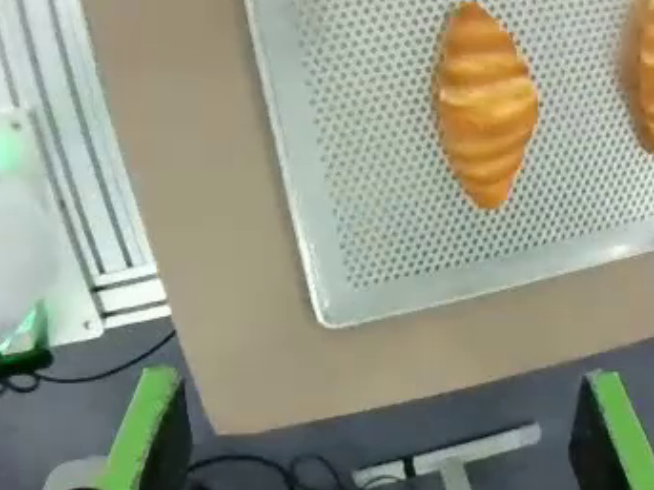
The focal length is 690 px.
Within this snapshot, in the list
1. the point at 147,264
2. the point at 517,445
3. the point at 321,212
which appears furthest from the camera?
the point at 517,445

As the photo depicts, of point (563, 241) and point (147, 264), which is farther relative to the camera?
point (147, 264)

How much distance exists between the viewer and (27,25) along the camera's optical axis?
56.7cm

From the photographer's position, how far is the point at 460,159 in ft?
1.537

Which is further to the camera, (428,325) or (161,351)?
(161,351)

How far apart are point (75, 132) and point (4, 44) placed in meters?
0.108

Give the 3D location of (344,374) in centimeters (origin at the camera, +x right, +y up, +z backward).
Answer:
(1.3, -10.9, -57.2)

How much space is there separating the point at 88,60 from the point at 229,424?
345 millimetres

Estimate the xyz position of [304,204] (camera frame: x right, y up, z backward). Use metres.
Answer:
(-0.017, 0.029, -0.506)

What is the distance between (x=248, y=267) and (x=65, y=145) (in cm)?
23.3

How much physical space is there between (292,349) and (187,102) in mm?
216

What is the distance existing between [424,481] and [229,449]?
1.773 feet

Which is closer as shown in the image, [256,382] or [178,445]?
[178,445]

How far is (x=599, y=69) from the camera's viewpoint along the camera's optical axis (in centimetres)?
47.8

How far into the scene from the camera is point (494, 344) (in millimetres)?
571

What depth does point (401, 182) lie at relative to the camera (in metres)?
0.504

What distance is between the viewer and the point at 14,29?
1.862 ft

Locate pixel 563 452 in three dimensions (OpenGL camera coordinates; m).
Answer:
(0.647, -0.592, -1.792)

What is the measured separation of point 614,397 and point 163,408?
8.2cm

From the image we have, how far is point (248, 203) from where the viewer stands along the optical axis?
50.6 cm

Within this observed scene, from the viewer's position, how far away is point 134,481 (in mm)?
103

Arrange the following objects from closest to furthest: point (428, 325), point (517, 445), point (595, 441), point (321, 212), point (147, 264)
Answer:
point (595, 441)
point (321, 212)
point (428, 325)
point (147, 264)
point (517, 445)

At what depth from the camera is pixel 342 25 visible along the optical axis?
1.496ft
